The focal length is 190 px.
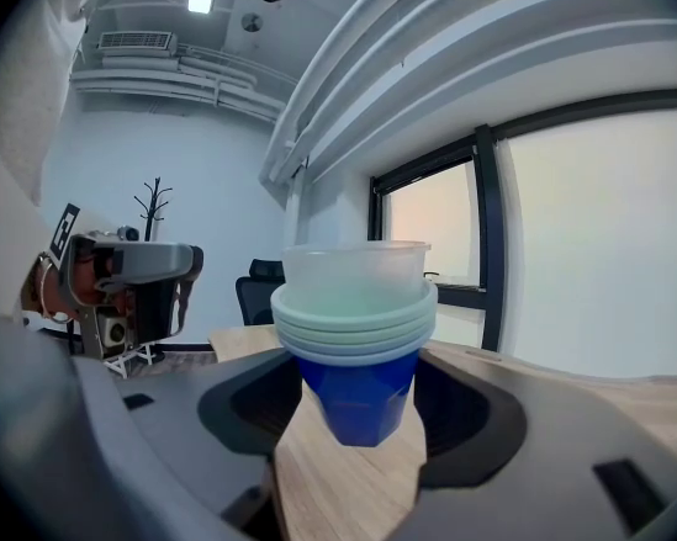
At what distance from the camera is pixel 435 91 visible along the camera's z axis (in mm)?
623

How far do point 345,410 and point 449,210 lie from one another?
3.780 ft

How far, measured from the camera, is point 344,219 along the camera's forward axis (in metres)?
1.337

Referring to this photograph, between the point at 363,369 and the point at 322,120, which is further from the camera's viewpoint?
the point at 322,120

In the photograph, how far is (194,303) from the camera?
171.8 cm

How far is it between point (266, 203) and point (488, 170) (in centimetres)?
213.6

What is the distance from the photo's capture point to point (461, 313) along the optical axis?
33.55 inches

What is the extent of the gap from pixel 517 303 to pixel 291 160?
6.412 feet

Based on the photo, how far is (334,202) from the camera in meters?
1.466

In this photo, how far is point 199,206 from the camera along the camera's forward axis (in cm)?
167.7

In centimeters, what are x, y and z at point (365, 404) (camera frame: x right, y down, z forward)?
(1.0, 5.8, 7.0)

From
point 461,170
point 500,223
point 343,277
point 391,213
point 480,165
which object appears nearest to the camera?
point 343,277

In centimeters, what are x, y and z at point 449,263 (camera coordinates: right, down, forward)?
(63.3, -3.7, 95.0)

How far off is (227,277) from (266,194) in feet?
3.464

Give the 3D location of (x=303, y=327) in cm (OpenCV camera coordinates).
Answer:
(-1.2, 2.0, 6.4)

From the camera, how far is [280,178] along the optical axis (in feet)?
6.295

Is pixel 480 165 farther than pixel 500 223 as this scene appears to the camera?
Yes

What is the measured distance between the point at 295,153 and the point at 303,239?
881 mm

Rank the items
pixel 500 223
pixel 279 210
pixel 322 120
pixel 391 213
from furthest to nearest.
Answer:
pixel 279 210
pixel 391 213
pixel 322 120
pixel 500 223

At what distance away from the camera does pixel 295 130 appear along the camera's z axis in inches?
73.51

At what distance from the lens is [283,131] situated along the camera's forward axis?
114.4 cm

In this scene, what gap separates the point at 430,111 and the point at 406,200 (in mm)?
623
